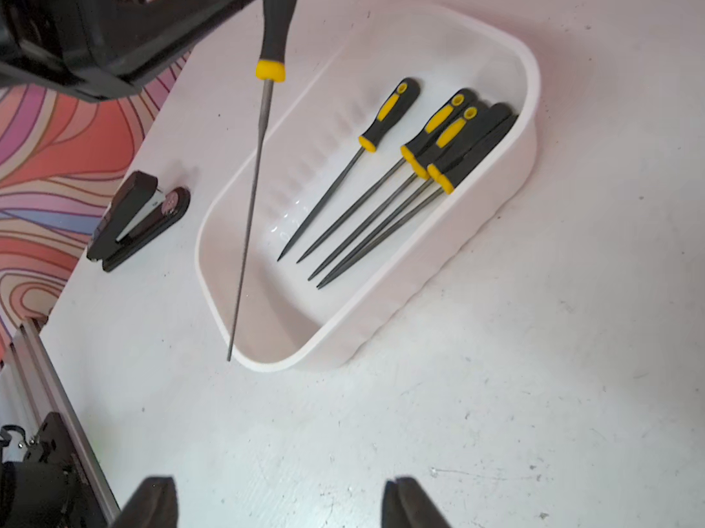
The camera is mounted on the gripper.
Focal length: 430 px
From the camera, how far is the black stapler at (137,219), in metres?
Estimated at 0.503 m.

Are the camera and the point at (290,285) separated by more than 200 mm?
yes

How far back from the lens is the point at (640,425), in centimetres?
It's 23.7 cm away.

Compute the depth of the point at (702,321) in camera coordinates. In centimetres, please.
Somewhere near 24.2 cm.

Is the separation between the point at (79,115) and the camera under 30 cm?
no

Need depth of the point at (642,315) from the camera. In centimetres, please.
Depth: 25.3 cm.

